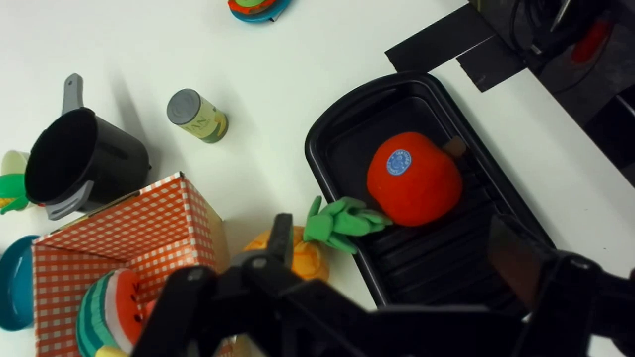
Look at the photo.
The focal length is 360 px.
distance from camera to the oven tray at (x=436, y=268) in millimeters?
About 341 mm

Does the spot at pixel (x=246, y=112) lie farther from the camera than the spot at pixel (x=25, y=88)?
No

What is the depth value of the spot at pixel (x=487, y=140) in millimeters?
About 361 mm

Measured from the camera, is the spot at pixel (x=87, y=47) farther than the spot at pixel (x=564, y=40)?
Yes

Tell me how far into the scene the spot at pixel (x=344, y=53) sits, measured from the camera. [millimeters]
About 428 mm

How far is the spot at pixel (x=511, y=84) from me, looking through this camera in millimeters?
About 368 mm

I'm wondering how far the oven tray at (x=436, y=268) is from the spot at pixel (x=344, y=53). [millimeters]
About 260 mm

